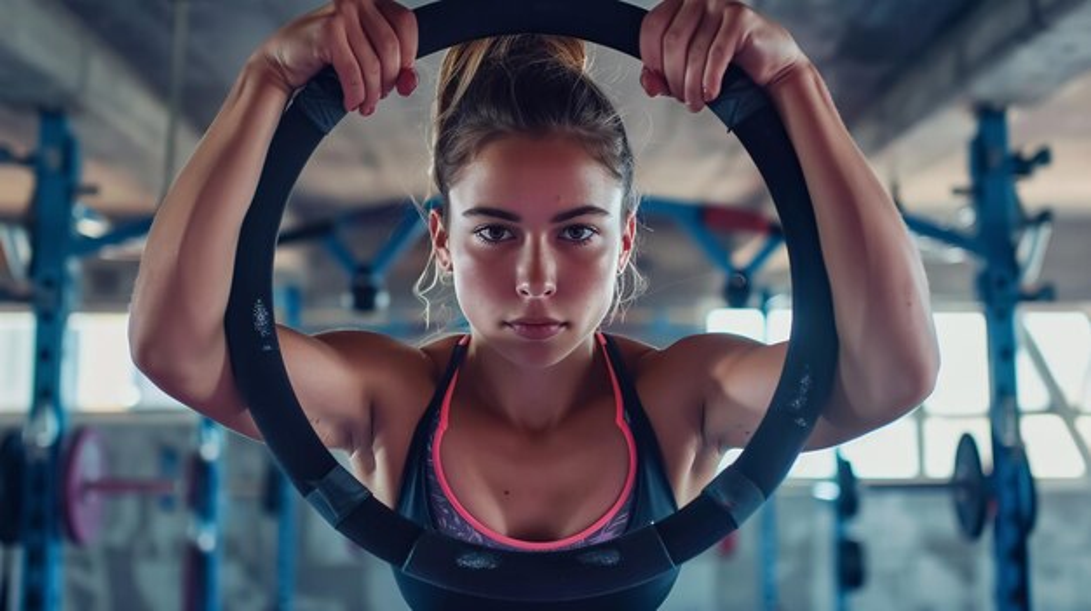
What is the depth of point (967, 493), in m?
3.545
